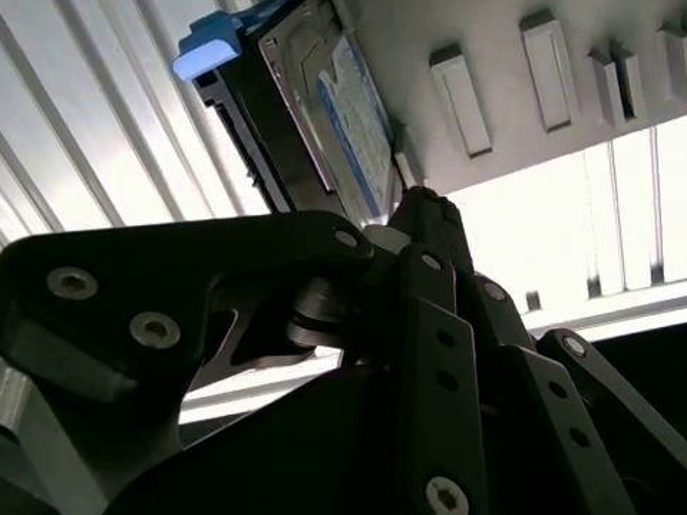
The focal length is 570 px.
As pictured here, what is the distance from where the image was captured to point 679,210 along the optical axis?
32.3cm

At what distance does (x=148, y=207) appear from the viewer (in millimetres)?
358

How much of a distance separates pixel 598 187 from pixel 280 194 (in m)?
0.225

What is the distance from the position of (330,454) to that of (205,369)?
0.032 metres

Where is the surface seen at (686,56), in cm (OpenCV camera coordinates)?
(16.0, -9.4, 25.2)

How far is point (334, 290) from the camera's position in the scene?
0.362 ft

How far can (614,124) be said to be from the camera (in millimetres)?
274

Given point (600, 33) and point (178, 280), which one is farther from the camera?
point (600, 33)

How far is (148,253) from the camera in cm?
8.9

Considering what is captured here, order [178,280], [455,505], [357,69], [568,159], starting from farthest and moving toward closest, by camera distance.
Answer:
[568,159], [357,69], [178,280], [455,505]

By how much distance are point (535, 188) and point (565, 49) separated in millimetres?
83

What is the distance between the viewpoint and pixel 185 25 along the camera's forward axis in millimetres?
299

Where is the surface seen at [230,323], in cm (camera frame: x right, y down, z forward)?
(-1.9, 1.1, 9.9)

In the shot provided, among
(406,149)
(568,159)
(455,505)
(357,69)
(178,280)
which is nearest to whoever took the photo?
(455,505)

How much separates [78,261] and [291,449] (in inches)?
1.57

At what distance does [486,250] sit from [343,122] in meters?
0.176

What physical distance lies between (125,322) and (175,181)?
285 mm

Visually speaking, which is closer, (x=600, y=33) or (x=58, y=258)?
(x=58, y=258)

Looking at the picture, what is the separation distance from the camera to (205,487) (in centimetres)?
6.3

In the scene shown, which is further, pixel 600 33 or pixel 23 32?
pixel 23 32

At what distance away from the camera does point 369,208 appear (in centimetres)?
20.2

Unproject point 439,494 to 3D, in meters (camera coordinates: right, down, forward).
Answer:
(0.011, 0.028, 0.065)

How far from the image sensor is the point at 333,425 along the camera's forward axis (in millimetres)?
78
